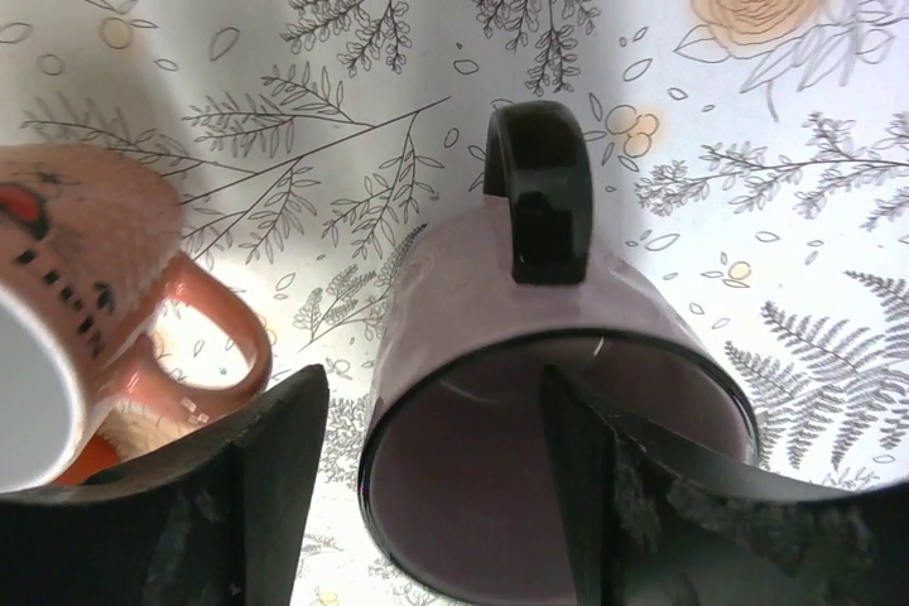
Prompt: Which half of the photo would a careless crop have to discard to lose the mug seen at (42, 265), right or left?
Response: Left.

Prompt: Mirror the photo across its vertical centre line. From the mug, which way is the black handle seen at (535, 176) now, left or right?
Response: Left.

